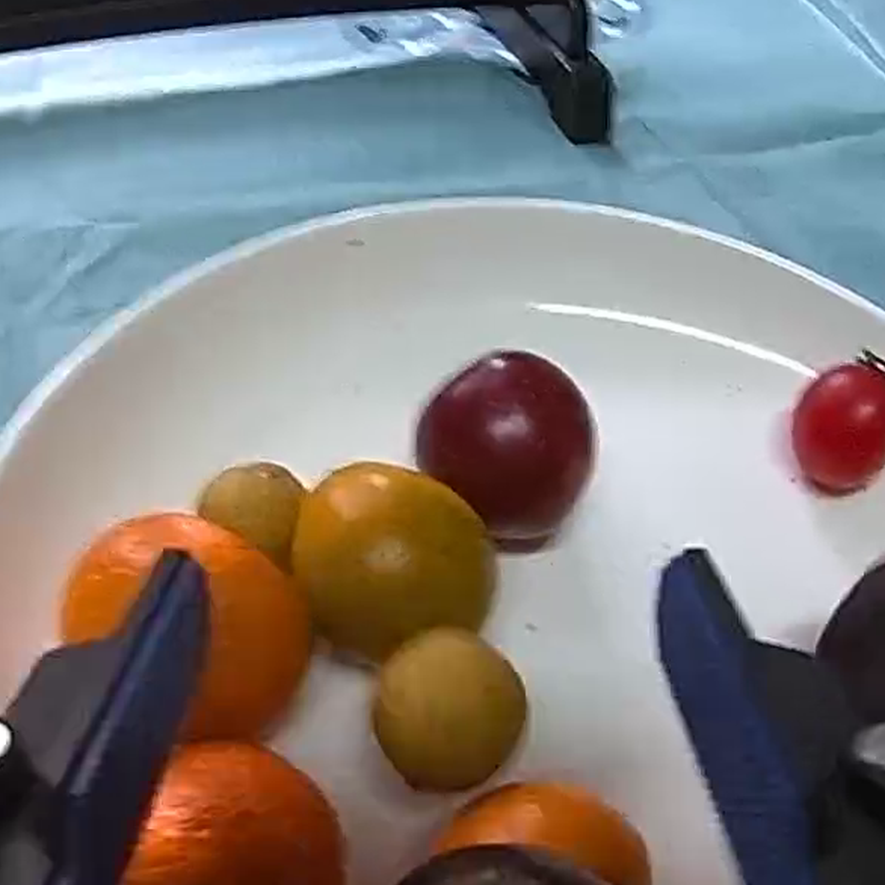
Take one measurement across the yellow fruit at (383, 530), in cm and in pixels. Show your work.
Actual span ≈ 3.3 cm
Edges: (363, 464), (416, 634)
Apparent span = sqrt((416 - 363)^2 + (634 - 464)^2) = 178 px
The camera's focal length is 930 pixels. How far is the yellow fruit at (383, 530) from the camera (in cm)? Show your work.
Distance from the camera = focal length * actual span / apparent span = 930 * 3.3 / 178 = 17.2 cm
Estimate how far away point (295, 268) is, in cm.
23.3
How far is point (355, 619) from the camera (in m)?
0.160
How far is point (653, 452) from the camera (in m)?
0.230
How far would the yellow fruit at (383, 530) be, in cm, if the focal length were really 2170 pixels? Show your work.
Distance from the camera = focal length * actual span / apparent span = 2170 * 3.3 / 178 = 40.2 cm
